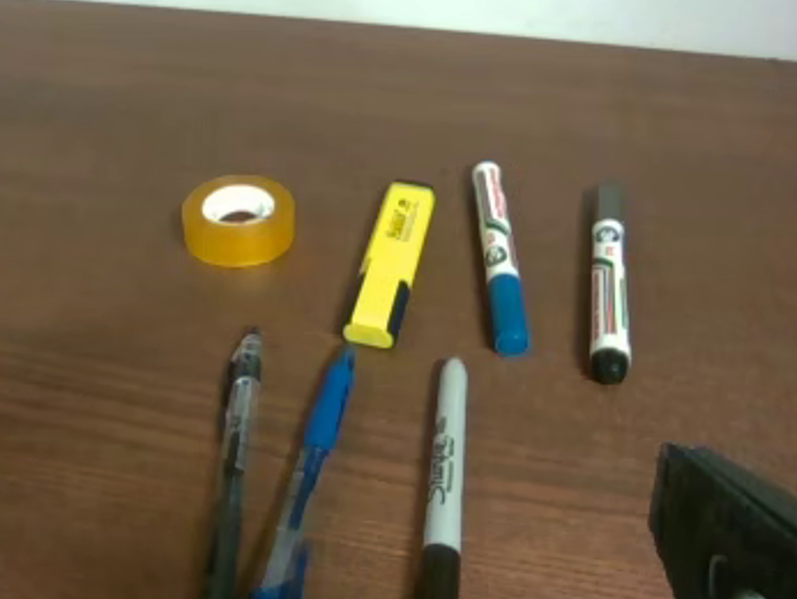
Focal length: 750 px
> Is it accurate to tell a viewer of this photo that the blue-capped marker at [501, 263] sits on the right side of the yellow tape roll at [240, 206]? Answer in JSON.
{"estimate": "yes"}
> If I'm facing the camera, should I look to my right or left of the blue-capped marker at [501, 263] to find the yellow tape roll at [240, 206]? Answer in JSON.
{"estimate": "right"}
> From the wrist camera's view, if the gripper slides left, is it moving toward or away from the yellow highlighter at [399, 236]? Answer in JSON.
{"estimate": "away from"}
